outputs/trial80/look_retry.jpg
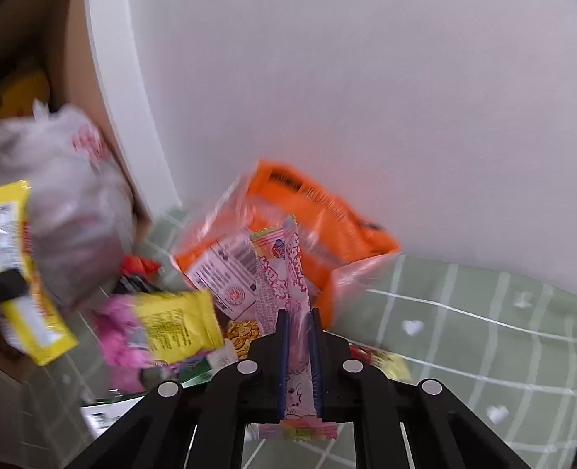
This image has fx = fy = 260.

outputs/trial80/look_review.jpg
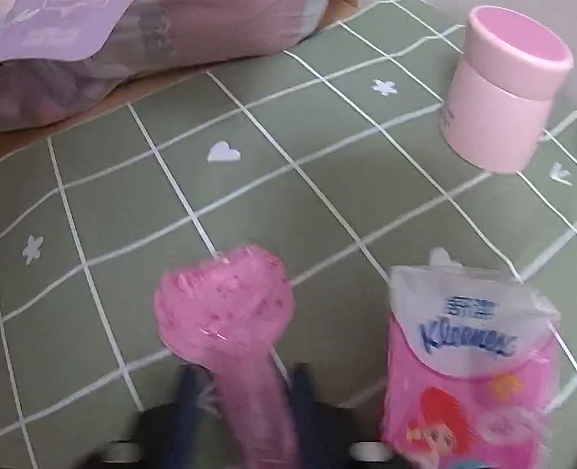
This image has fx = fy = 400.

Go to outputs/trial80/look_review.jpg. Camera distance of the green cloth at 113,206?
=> 168 mm.
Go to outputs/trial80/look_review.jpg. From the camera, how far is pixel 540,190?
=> 173 mm.
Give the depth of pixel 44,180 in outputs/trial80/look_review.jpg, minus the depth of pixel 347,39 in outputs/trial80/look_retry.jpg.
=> 48 mm.
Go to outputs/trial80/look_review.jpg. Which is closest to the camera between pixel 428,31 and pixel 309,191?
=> Pixel 309,191.
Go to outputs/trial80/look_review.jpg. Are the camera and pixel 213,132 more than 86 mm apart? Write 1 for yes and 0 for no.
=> 1
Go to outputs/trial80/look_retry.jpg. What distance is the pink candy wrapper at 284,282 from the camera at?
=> 125 mm.
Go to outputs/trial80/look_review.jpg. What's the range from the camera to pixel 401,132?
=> 192 mm.
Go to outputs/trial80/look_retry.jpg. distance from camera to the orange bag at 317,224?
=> 183 mm.
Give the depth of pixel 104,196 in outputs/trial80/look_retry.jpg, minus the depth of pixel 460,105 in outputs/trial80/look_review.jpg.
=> 76 mm.
